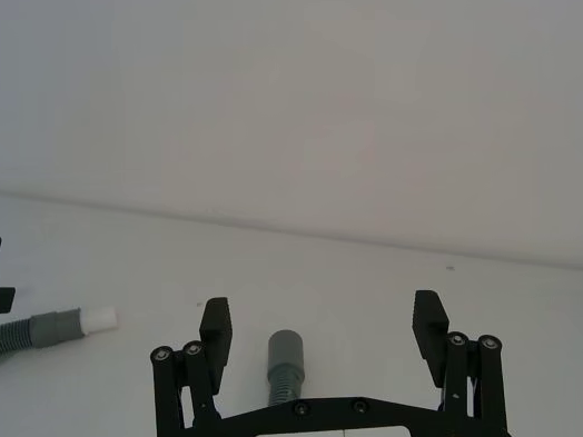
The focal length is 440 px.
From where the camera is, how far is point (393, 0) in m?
0.423

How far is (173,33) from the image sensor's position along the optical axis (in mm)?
489

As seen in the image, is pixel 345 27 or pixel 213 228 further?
pixel 213 228

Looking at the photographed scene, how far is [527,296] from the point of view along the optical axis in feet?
1.482

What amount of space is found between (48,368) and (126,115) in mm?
326

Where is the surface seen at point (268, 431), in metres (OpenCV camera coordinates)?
(-0.006, 0.054, 0.111)

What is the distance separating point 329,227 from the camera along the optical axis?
22.55 inches

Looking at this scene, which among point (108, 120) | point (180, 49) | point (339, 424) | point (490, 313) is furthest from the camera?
point (108, 120)

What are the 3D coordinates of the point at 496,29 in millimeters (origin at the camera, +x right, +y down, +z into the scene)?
(201, -186, 418)

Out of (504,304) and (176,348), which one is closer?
(176,348)

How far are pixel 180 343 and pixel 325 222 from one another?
0.263 metres

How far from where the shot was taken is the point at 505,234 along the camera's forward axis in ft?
1.726

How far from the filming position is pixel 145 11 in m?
0.483

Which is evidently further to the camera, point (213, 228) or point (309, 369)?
point (213, 228)

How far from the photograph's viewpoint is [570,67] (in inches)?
16.62

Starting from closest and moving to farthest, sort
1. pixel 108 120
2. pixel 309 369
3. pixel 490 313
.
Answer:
pixel 309 369
pixel 490 313
pixel 108 120

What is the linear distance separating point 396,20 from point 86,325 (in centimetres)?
40.5

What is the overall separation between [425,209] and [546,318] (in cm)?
18.0

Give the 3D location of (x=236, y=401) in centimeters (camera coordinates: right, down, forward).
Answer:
(-3.9, 13.0, 31.0)

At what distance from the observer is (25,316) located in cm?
40.5

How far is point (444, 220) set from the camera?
1.751ft

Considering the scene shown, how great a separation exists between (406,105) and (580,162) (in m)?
0.202

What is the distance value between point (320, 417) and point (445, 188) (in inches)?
17.49
